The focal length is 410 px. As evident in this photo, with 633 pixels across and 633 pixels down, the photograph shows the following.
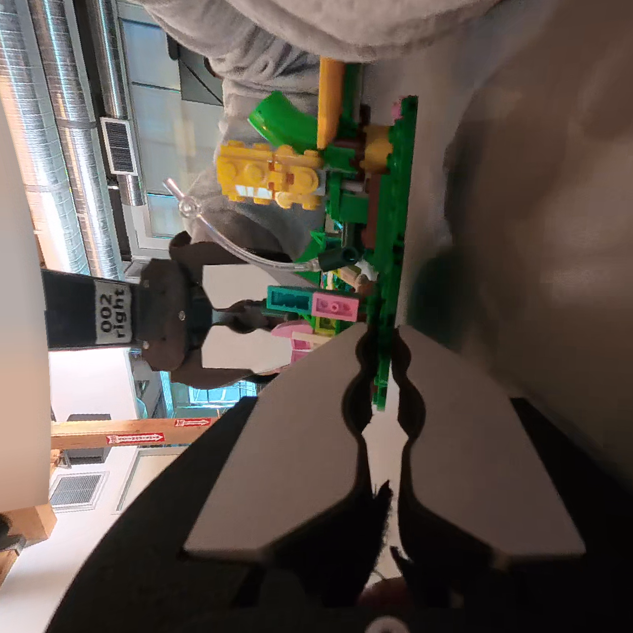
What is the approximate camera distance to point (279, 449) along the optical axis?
8.1cm

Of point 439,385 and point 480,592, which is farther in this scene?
point 439,385

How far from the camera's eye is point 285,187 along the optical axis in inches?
5.55

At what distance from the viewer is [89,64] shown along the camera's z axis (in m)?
5.161

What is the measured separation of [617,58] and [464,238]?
69mm

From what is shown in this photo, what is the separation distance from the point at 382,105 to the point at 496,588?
280mm

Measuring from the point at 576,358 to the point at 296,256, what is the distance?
283 millimetres

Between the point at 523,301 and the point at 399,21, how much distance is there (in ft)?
0.234

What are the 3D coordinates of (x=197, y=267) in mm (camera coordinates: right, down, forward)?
(-70, -28, 276)

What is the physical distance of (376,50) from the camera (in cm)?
11.2

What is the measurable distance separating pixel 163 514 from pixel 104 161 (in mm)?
6367

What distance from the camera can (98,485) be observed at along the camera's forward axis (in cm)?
491.2

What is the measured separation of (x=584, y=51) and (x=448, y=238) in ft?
0.245

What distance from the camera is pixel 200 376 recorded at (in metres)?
0.273

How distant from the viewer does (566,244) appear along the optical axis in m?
0.088

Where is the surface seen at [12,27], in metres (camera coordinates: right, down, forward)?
(-2.435, -2.343, 4.173)

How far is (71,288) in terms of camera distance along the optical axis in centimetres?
26.1

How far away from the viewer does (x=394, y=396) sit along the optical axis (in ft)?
0.717

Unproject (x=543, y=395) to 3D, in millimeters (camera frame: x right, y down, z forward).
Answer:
(57, 20, 92)
